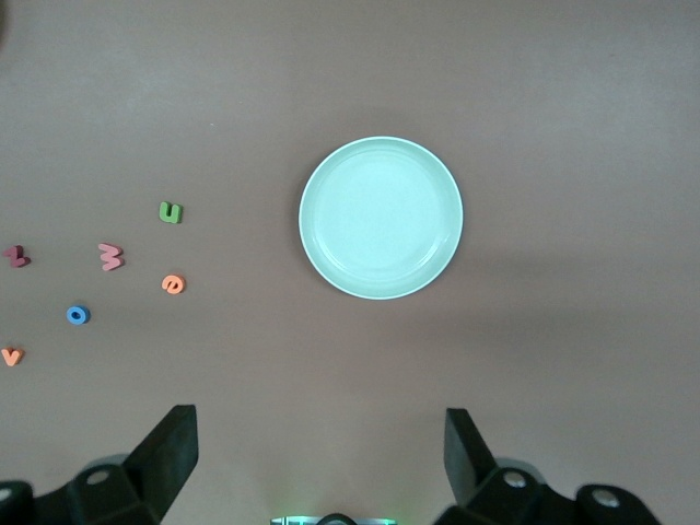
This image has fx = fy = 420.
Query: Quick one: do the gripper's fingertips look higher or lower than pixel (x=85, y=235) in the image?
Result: Lower
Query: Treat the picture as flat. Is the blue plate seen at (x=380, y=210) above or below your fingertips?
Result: Above
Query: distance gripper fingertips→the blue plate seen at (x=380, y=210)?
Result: Approx. 39.1 cm
